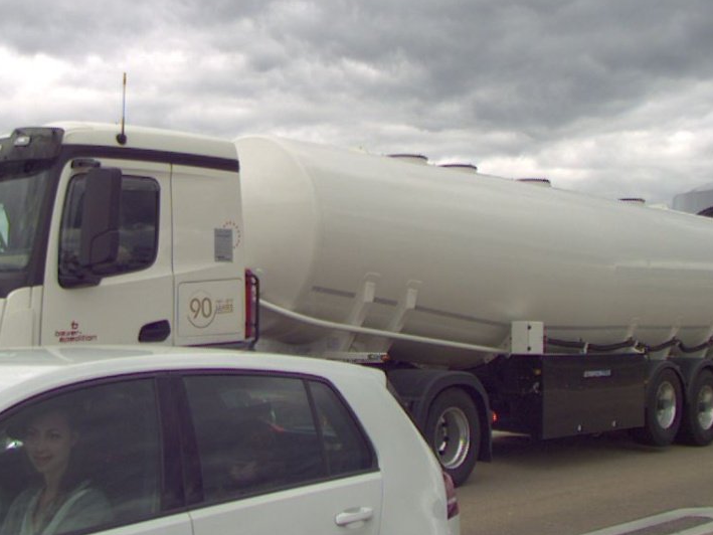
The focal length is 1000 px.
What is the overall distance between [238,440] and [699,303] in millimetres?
11680

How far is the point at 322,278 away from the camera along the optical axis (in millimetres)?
9403

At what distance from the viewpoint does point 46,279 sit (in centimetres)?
676

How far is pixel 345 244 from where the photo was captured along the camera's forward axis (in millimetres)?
9462

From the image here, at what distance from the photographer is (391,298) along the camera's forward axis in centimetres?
1011

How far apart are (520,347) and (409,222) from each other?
2.45 meters

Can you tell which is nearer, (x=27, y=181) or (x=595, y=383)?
(x=27, y=181)

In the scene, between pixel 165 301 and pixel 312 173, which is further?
pixel 312 173

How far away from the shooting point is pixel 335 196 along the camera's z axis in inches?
371

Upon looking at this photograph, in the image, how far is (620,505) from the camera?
30.3ft

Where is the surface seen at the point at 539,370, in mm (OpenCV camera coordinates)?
(1996, 1128, 11843)

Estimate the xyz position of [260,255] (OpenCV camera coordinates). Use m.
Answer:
(-0.80, -0.10, 8.33)

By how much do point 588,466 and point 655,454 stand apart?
69.9 inches

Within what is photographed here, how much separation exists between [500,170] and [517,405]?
270cm

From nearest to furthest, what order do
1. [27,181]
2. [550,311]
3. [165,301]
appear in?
[165,301], [27,181], [550,311]

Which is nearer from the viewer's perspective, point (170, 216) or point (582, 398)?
point (170, 216)

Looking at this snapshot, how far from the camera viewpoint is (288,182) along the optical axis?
31.2 ft

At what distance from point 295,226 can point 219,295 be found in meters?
1.66

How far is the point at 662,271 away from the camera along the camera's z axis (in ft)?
45.5

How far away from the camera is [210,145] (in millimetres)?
7978

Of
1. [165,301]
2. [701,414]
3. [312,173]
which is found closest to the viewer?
[165,301]

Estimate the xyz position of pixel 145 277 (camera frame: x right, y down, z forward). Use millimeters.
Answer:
(-1575, 61, 7345)

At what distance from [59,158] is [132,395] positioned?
442cm
